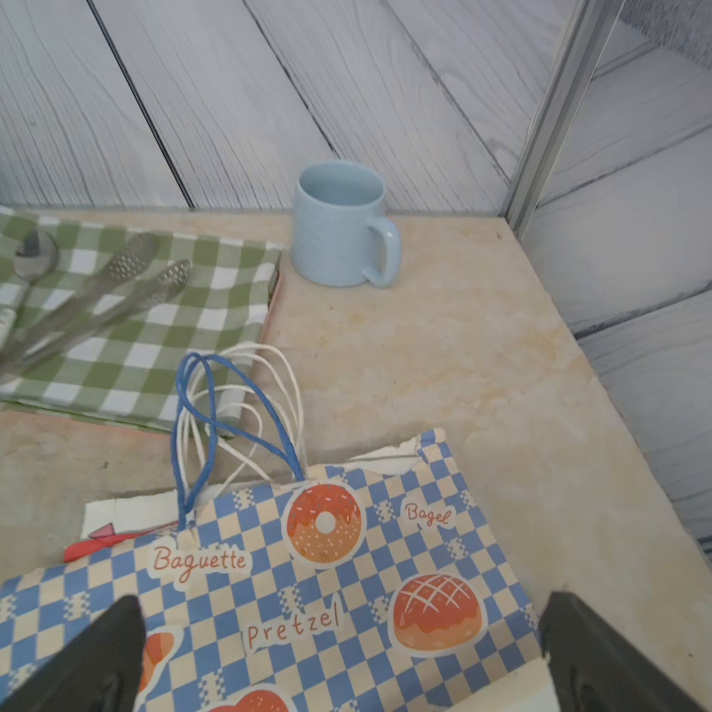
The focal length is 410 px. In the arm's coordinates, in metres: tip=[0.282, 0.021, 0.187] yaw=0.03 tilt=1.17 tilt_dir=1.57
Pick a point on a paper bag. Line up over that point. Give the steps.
Paper bag: pixel (320, 587)
Going straight down, the gripper lands at: (329, 682)
Error right in the image ≈ -0.008 m
Error up in the image ≈ 0.042 m
Image right, in the arm's axes = (cos(yaw), sin(yaw)) = (cos(0.03), sin(0.03)) = (1.000, 0.030)
Image up, in the arm's axes = (-sin(yaw), cos(yaw)) = (-0.030, 1.000)
Move = error right * image right + error up * image up = -0.008 * (1.000, 0.030) + 0.042 * (-0.030, 1.000) = (-0.009, 0.042) m
Target = tip + move = (0.282, 0.021) + (-0.009, 0.042) = (0.273, 0.063) m
Length of the move = sqrt((-0.009)^2 + 0.042^2) = 0.043 m
Lined up already (within 0.02 m)? 0.043 >= 0.02, so no
